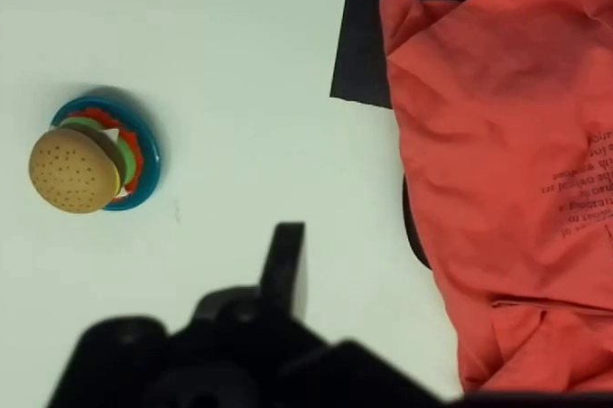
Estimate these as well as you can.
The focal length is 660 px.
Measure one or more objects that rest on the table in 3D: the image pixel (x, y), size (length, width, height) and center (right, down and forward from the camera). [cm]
toy hamburger: [97, 153]; [8.0, 7.7, 7.0]; [-15.9, -3.6, 52.9] cm

